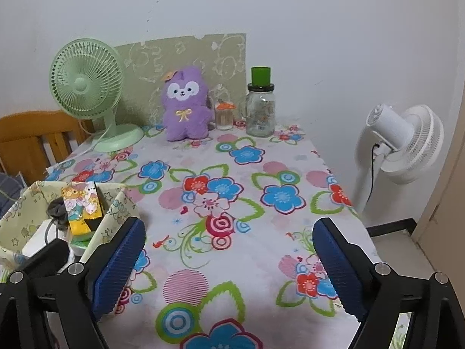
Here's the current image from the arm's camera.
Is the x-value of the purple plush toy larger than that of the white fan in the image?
no
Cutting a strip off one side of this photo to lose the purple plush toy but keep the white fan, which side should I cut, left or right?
left
